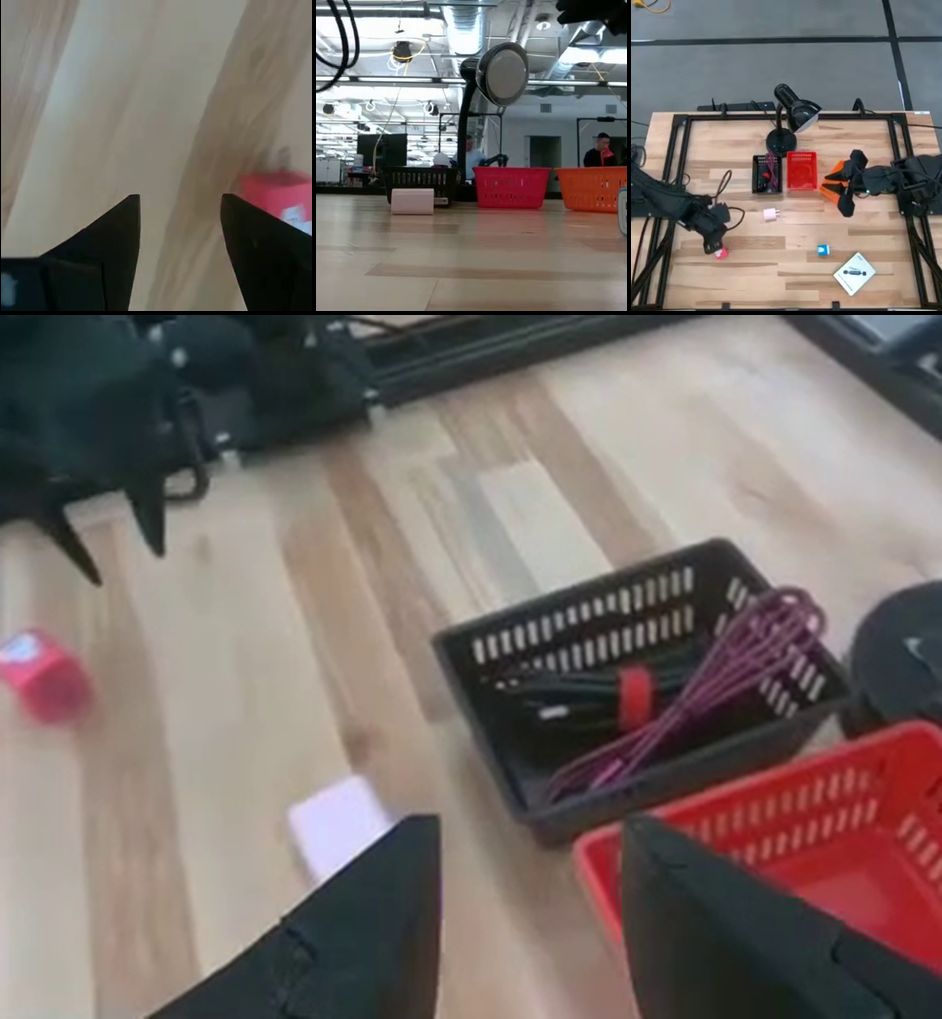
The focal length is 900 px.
Q: how far do I still have to push forward to be even with the red bin near [860, 862]
Round it. Tell me briefly.
A: 23 cm or so.
Q: The red bin near [860, 862] is to the right of the end effector, true? True or false?
A: True.
Q: How much do I need to move up or down, in my own frame, to center the gripper on the red bin near [860, 862]? Round it. Tell me briefly.
A: About 14 cm down.
